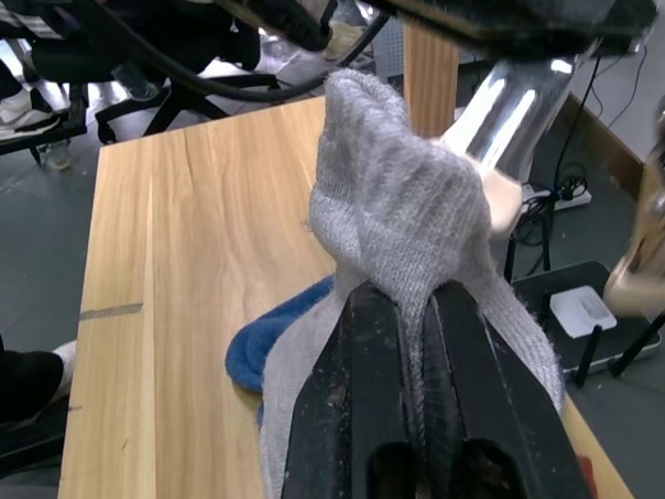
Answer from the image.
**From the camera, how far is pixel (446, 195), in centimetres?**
7.7 centimetres

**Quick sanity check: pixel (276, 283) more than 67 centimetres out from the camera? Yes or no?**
no

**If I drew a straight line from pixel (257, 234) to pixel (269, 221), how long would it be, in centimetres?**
1.6 centimetres

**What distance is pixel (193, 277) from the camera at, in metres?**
0.374 metres

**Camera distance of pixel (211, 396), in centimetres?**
30.8 centimetres

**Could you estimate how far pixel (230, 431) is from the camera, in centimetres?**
29.1 centimetres

